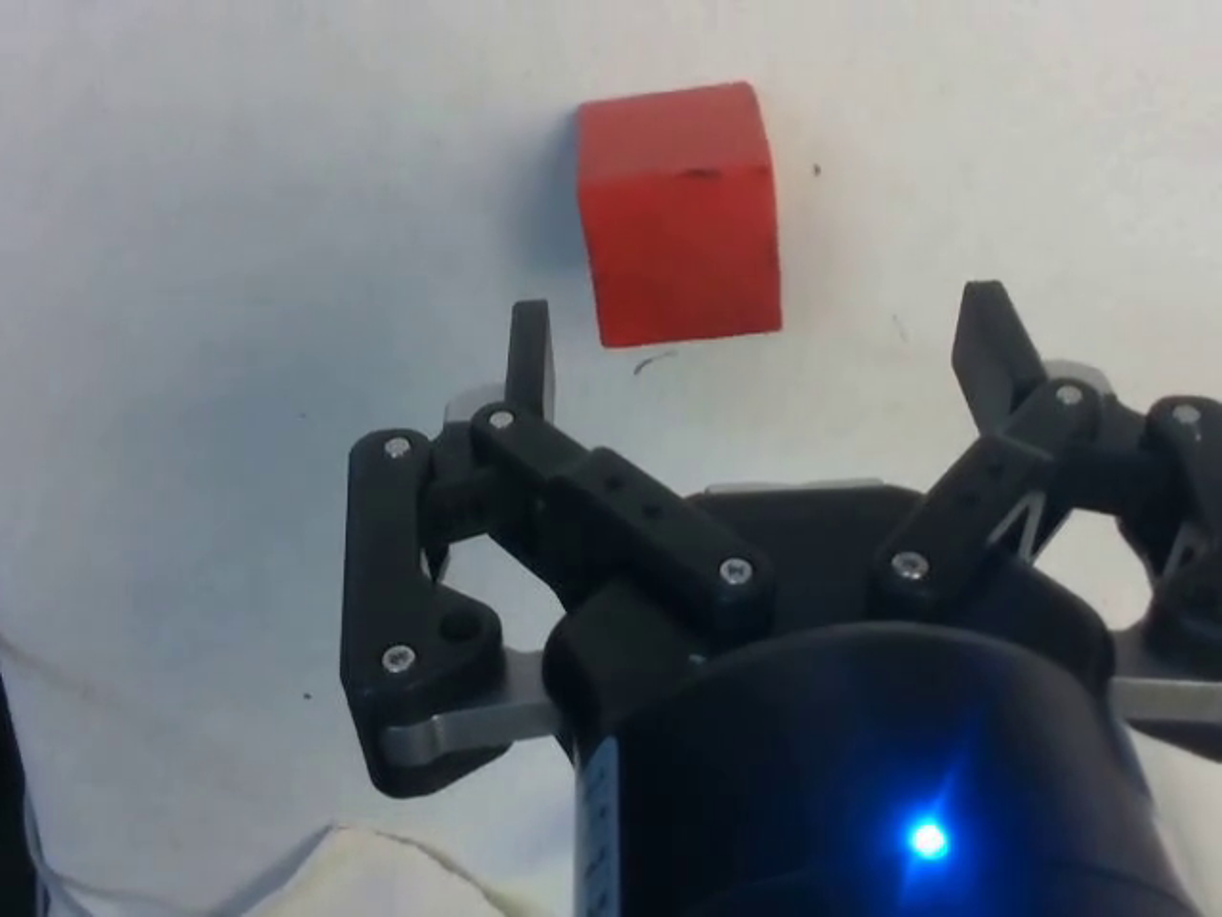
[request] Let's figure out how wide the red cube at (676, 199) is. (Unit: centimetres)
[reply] Best guess: 4.7 centimetres.
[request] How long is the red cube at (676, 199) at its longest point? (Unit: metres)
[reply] Best guess, 0.067 metres.
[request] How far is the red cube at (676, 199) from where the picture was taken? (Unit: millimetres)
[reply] Depth: 285 millimetres.
